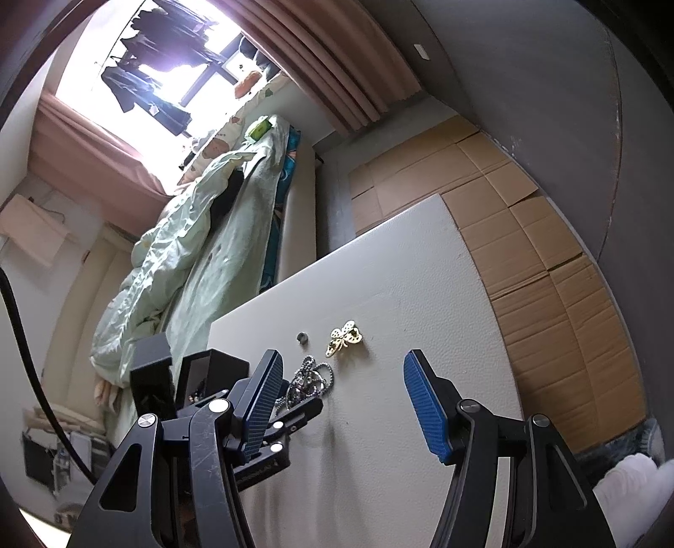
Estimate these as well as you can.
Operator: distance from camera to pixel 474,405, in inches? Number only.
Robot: 2.9
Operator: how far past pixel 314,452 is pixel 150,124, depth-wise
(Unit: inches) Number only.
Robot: 57.1
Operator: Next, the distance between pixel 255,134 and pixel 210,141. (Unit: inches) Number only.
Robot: 26.5
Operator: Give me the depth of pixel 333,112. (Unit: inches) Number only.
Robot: 50.4
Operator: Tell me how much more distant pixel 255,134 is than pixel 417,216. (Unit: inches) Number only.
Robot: 32.7
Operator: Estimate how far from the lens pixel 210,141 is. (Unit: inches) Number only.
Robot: 57.1
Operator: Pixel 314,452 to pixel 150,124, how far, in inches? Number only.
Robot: 116.6
